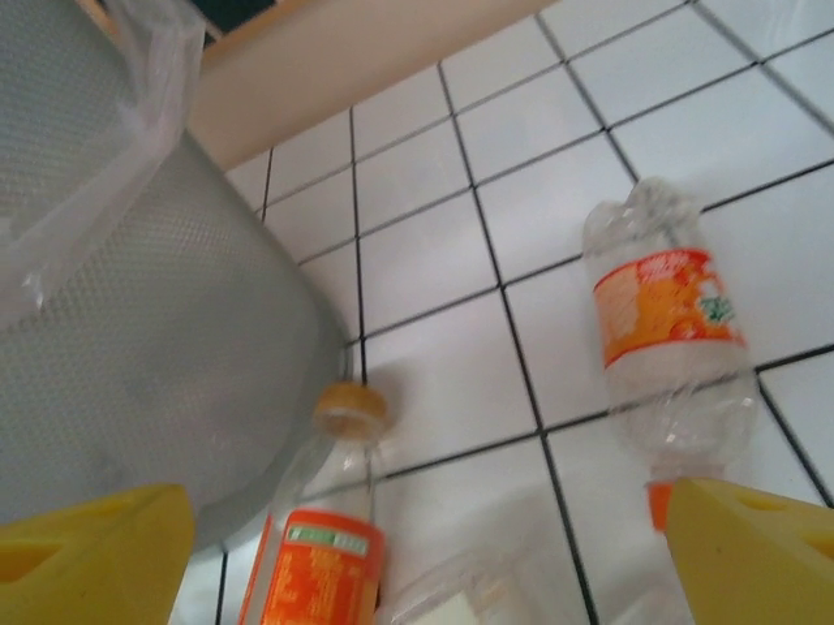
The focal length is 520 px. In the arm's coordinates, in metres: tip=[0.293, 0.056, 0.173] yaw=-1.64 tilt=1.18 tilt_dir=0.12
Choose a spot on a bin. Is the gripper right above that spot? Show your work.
Bin: pixel (130, 352)
Spot straight below the gripper: below the image
Gap right in the image ≈ -0.130 m
Gap up in the image ≈ 0.082 m
Image right, in the arm's axes = (cos(yaw), sin(yaw)) = (cos(-1.64), sin(-1.64)) = (-0.069, -0.998)
Image up, in the arm's axes = (-sin(yaw), cos(yaw)) = (0.998, -0.069)
Move = gap right × image right + gap up × image up = -0.130 × (-0.069, -0.998) + 0.082 × (0.998, -0.069) = (0.091, 0.124) m
Goal = tip + move = (0.293, 0.056) + (0.091, 0.124) = (0.384, 0.180) m
Length of the move = √(0.091² + 0.124²) = 0.154 m
Lined up (within 0.02 m)? 0.154 ≥ 0.02, so no
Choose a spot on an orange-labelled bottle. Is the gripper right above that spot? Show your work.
Orange-labelled bottle: pixel (318, 542)
Spot straight below the gripper: below the image
Gap right in the image ≈ -0.100 m
Gap up in the image ≈ 0.031 m
Image right, in the arm's axes = (cos(yaw), sin(yaw)) = (cos(-1.64), sin(-1.64)) = (-0.069, -0.998)
Image up, in the arm's axes = (-sin(yaw), cos(yaw)) = (0.998, -0.069)
Move = gap right × image right + gap up × image up = -0.100 × (-0.069, -0.998) + 0.031 × (0.998, -0.069) = (0.038, 0.098) m
Goal = tip + move = (0.293, 0.056) + (0.038, 0.098) = (0.331, 0.154) m
Length of the move = √(0.038² + 0.098²) = 0.105 m
Lined up (within 0.02 m)? 0.105 ≥ 0.02, so no
